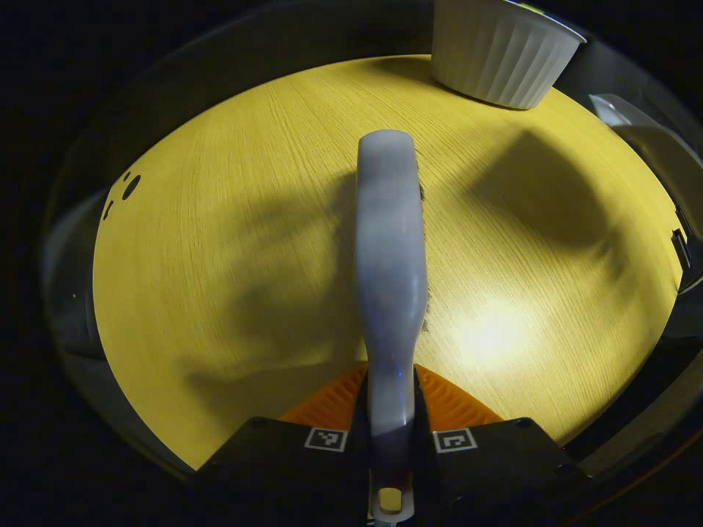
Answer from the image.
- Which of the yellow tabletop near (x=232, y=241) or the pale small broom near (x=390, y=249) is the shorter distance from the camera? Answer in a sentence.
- Of the yellow tabletop near (x=232, y=241) and the pale small broom near (x=390, y=249), the one in front from the camera's view is the pale small broom.
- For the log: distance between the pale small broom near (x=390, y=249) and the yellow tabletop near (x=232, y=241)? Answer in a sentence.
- The yellow tabletop near (x=232, y=241) lies at a distance from the pale small broom near (x=390, y=249) of about 5.4 in.
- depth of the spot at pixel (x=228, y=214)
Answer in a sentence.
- From the lens, the spot at pixel (x=228, y=214) is about 7.2 in away.
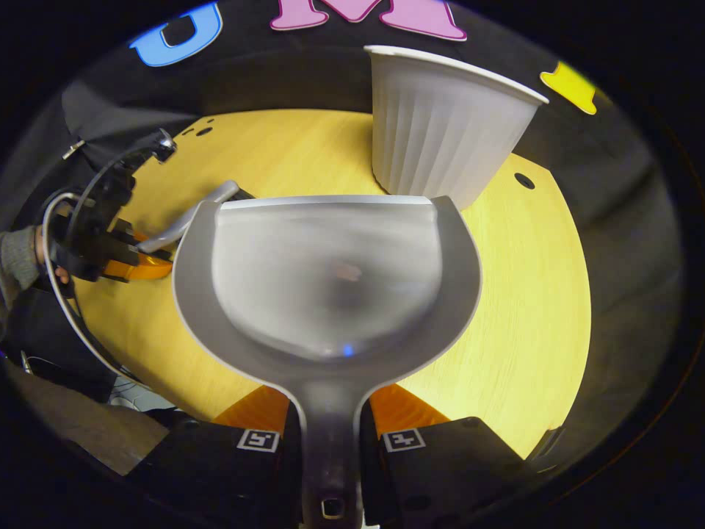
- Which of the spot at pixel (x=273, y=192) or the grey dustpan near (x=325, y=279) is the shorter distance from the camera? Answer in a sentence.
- Of the spot at pixel (x=273, y=192) and the grey dustpan near (x=325, y=279), the one in front from the camera's view is the grey dustpan near (x=325, y=279).
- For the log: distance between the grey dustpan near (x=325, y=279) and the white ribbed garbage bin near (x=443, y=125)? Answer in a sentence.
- The white ribbed garbage bin near (x=443, y=125) lies at a distance from the grey dustpan near (x=325, y=279) of about 8.0 in.
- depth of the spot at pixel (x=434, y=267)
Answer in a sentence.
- From the lens, the spot at pixel (x=434, y=267) is about 6.9 in away.
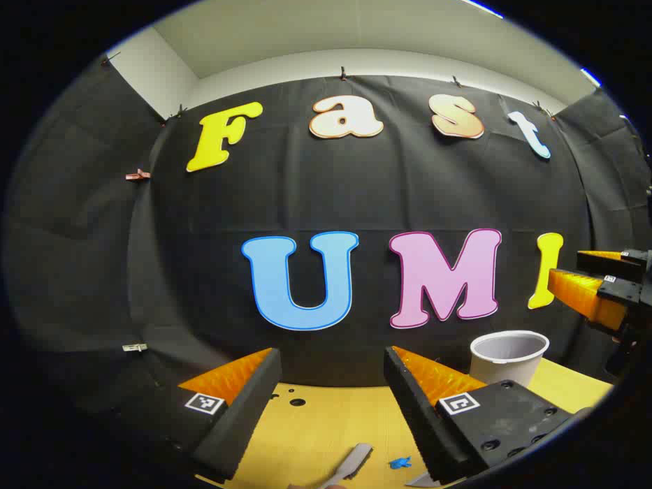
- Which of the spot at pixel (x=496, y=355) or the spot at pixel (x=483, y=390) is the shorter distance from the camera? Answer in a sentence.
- Of the spot at pixel (x=496, y=355) and the spot at pixel (x=483, y=390), the one in front from the camera's view is the spot at pixel (x=483, y=390).
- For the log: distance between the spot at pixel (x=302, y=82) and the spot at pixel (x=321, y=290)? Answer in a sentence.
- The spot at pixel (x=321, y=290) lies at a distance from the spot at pixel (x=302, y=82) of about 34.2 in.
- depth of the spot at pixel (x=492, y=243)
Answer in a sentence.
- From the lens, the spot at pixel (x=492, y=243) is about 21.7 in away.
